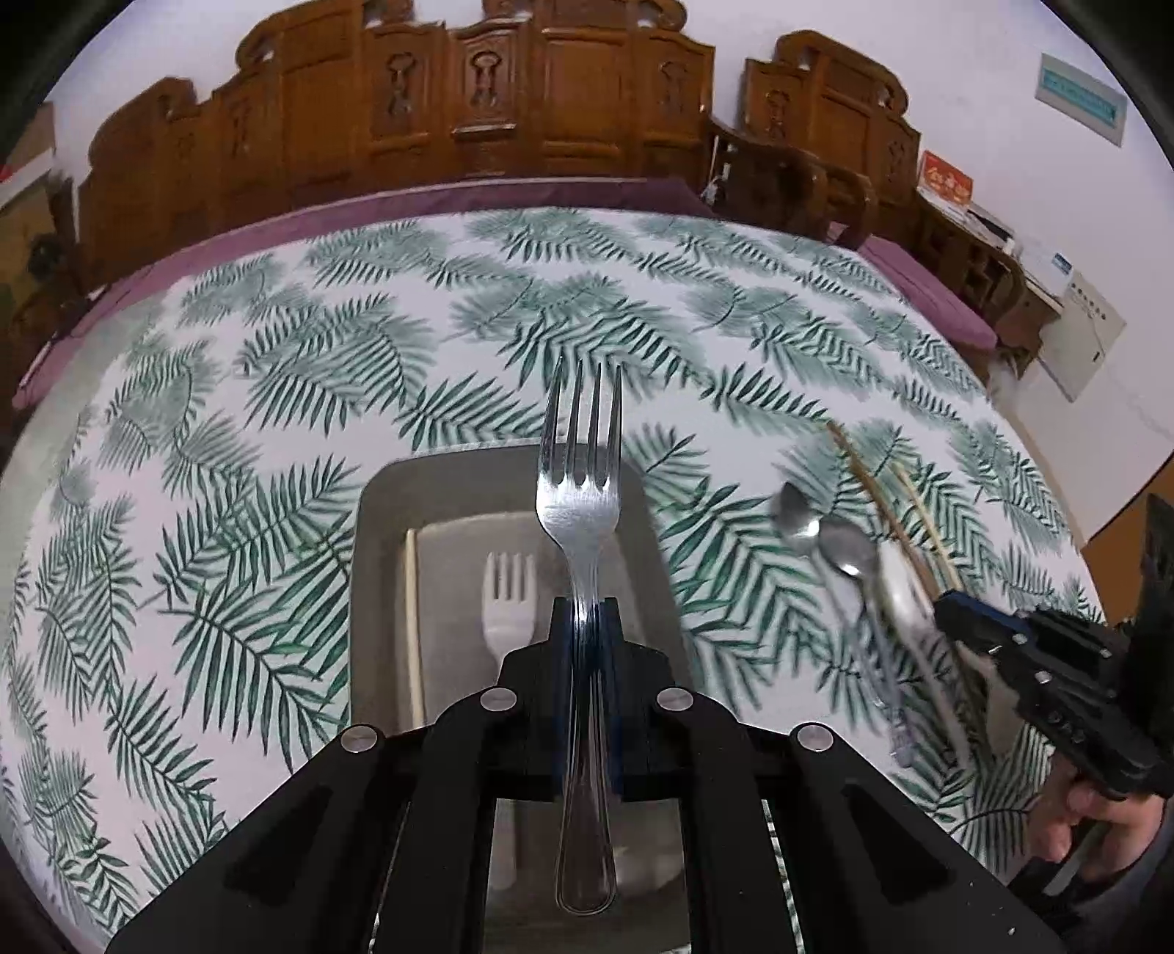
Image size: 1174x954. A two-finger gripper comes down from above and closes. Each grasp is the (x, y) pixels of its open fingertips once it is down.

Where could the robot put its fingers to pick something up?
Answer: [[858, 583], [912, 568]]

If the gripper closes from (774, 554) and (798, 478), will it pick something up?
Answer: Yes

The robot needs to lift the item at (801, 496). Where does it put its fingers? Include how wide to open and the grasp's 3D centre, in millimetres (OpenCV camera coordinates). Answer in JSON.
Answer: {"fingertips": [[787, 467], [792, 564]], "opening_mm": 72, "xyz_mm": [123, 8, 252]}

